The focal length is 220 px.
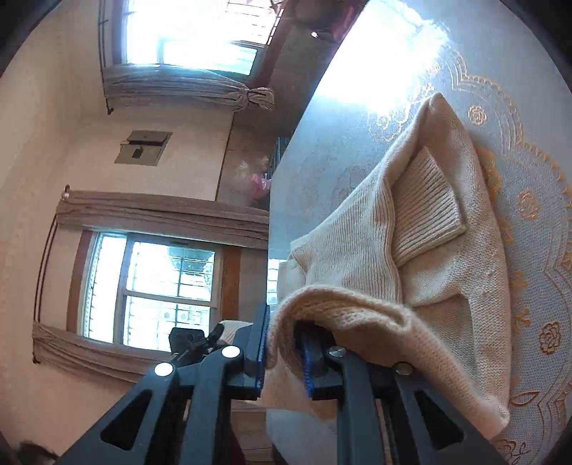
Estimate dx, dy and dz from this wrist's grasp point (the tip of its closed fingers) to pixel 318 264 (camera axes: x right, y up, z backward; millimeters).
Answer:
(50, 16, -168)

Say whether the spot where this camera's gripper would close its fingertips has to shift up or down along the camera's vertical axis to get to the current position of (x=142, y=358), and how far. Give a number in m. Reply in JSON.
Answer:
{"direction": "down", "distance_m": 0.773}

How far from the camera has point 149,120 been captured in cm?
211.9

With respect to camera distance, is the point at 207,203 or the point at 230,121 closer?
the point at 207,203

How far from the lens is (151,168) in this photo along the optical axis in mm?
1945

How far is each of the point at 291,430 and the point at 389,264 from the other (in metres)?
0.40

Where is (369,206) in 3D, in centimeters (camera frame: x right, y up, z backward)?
(8.6, 4.2, -20.0)

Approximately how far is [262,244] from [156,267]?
1.02 meters

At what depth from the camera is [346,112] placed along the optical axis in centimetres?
33.0

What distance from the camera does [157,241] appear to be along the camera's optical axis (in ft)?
5.99

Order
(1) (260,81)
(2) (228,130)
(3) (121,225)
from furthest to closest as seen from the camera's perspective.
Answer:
(2) (228,130), (1) (260,81), (3) (121,225)

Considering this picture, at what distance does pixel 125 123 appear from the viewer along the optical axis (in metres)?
1.98

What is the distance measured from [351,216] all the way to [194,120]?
2935 millimetres

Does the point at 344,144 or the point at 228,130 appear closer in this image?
the point at 344,144

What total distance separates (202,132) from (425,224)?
112.24 inches

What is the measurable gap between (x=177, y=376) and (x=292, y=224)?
0.49 metres

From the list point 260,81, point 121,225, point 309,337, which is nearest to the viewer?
point 309,337

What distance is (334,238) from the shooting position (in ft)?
0.88

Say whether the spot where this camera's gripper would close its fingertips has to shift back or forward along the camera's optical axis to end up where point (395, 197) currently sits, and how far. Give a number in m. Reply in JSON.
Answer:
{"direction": "forward", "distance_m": 0.046}

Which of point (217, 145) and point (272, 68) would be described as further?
point (217, 145)

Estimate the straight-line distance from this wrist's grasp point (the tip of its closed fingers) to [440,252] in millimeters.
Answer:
120

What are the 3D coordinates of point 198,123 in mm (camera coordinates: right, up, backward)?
(-1070, 1631, -2360)

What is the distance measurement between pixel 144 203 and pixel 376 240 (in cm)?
190.4

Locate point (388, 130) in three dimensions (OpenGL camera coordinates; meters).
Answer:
(0.136, 0.151, -0.226)

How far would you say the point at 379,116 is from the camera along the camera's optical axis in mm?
241

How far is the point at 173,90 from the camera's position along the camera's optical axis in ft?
5.67

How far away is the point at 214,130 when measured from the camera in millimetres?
2415
